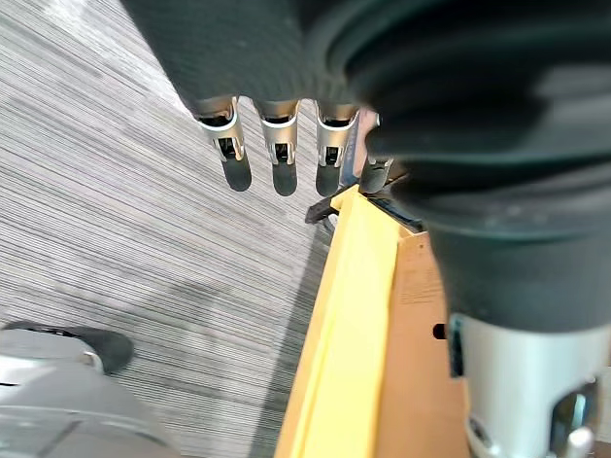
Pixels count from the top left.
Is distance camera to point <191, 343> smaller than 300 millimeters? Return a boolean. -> False
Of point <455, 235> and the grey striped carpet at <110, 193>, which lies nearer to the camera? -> Point <455, 235> is nearer the lens.
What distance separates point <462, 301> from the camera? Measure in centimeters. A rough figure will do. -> Point <462, 301> sits about 7 centimeters away.
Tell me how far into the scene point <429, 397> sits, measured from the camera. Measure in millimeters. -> 445 millimeters from the camera.
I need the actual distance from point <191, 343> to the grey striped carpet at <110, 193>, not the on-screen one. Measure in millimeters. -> approx 317 millimeters
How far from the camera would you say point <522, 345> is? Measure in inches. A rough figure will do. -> 2 inches, roughly.
